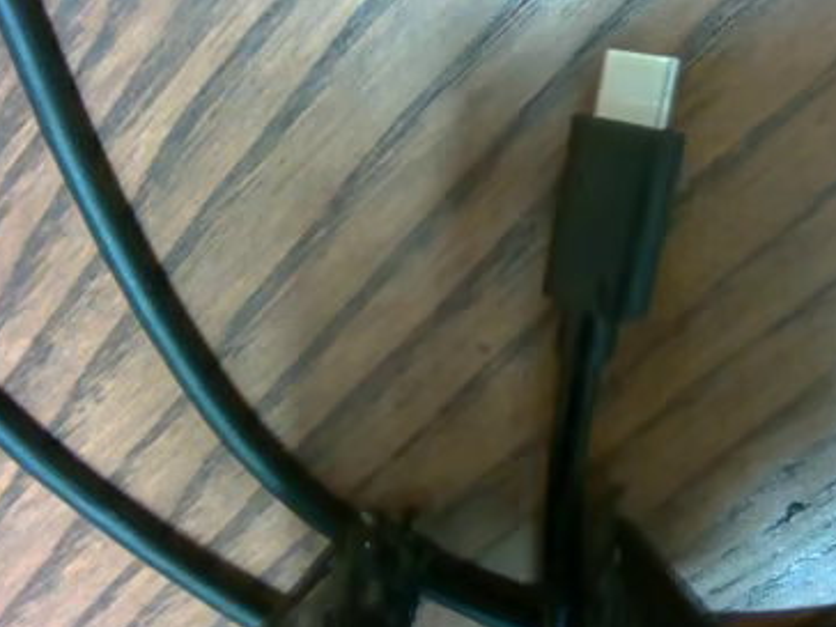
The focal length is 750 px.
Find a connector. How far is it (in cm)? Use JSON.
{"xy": [623, 159], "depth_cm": 7.9}
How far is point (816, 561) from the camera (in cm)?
9.2
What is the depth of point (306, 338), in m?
0.10
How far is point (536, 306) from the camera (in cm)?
9.0
